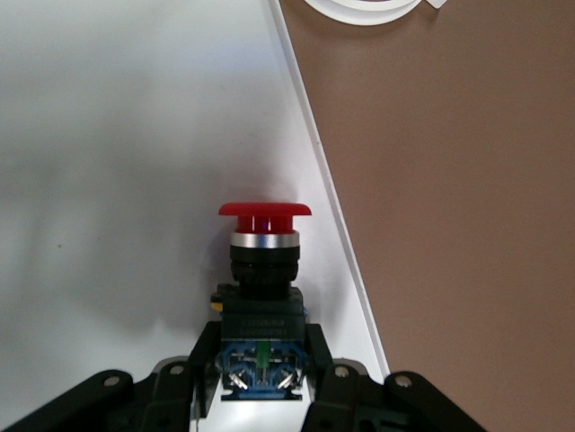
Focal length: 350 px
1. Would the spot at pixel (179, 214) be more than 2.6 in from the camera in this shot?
Yes.
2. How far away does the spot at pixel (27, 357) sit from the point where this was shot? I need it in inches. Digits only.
6.0
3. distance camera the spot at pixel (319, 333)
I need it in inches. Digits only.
5.7
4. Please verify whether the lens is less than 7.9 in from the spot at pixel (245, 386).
Yes.
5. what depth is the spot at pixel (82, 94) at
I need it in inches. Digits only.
6.1
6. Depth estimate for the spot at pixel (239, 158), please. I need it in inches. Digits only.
6.6
